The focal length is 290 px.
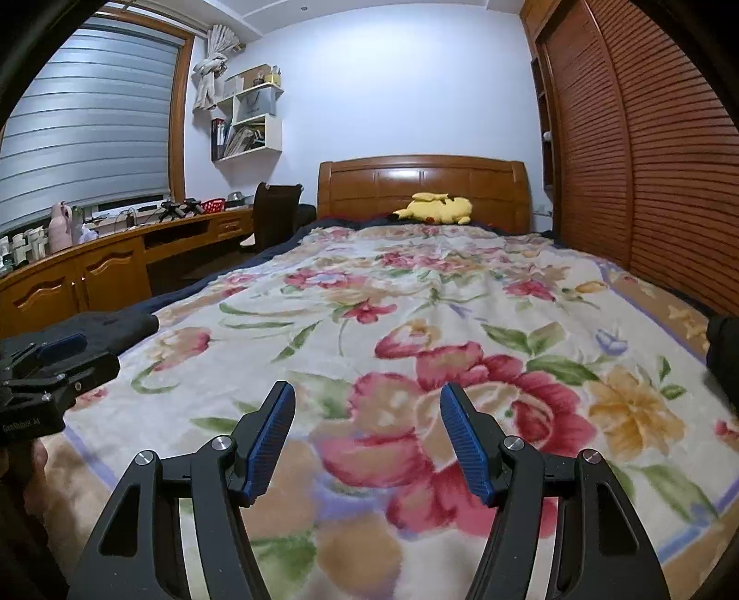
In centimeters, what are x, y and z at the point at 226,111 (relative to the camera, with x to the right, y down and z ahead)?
(-105.3, -149.5, 156.4)

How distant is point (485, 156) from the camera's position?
1540 millimetres

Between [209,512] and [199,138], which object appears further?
[199,138]

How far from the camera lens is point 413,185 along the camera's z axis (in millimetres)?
1594

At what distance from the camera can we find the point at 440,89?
4.671ft

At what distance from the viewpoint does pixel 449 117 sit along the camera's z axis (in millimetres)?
1486

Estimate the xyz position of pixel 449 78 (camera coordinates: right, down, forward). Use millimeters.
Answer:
(528, -1546, 1384)

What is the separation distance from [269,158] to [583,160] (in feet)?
5.89

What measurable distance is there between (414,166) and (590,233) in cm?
112.9

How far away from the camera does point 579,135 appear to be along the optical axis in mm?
668

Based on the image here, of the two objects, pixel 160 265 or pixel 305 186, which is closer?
pixel 160 265

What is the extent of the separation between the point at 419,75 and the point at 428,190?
0.85 m

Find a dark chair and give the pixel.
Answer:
(277, 217)

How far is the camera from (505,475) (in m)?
0.07

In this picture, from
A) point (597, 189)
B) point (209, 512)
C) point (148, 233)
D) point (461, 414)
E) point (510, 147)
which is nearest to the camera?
point (209, 512)

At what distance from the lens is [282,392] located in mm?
104

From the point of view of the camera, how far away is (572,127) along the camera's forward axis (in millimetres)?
700

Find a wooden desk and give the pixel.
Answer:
[106,263]

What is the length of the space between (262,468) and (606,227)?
101.4 cm
